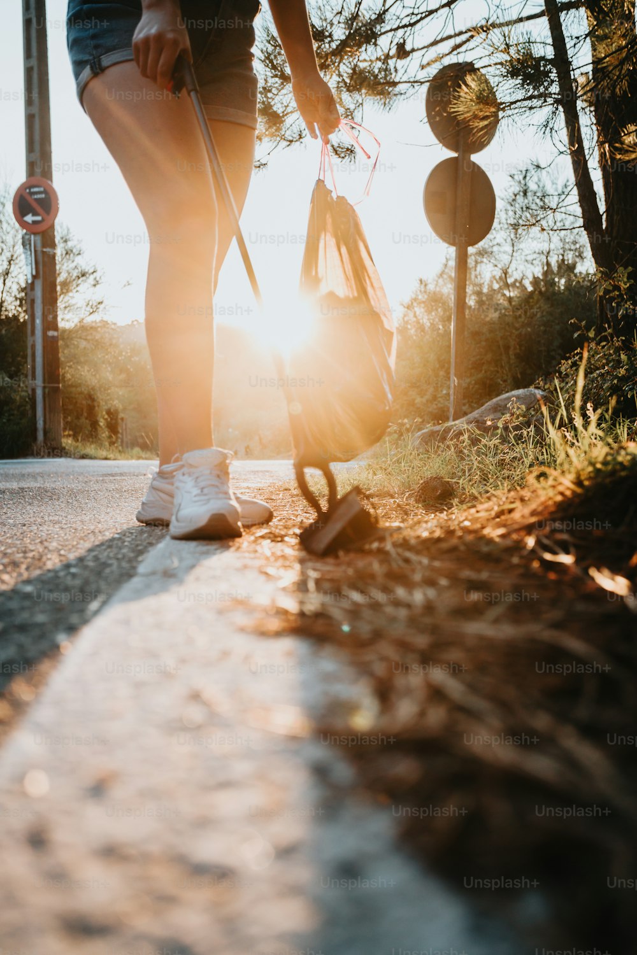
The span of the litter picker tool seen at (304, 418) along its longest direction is 0.74 m.
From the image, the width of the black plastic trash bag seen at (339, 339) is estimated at 0.15 m.
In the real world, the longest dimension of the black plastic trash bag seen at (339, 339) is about 0.57 m.
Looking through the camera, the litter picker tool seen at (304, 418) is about 1.19 m away.
